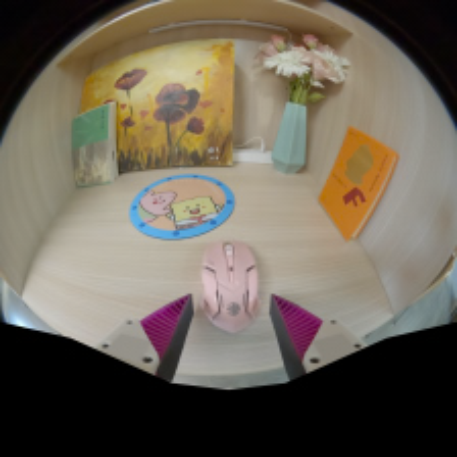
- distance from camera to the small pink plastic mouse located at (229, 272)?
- It's roughly 19.1cm from the lens.
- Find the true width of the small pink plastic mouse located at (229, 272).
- Maybe 5.5cm.
